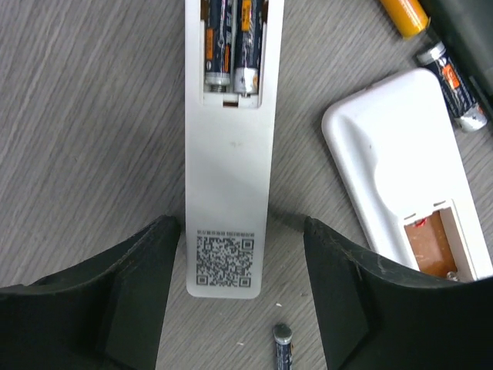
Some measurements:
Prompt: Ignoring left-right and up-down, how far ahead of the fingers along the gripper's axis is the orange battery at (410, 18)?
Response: ~0.044 meters

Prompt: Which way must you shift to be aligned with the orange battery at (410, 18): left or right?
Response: Right

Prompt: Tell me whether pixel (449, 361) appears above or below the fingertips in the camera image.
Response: Below

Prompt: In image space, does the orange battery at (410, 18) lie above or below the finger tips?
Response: Above

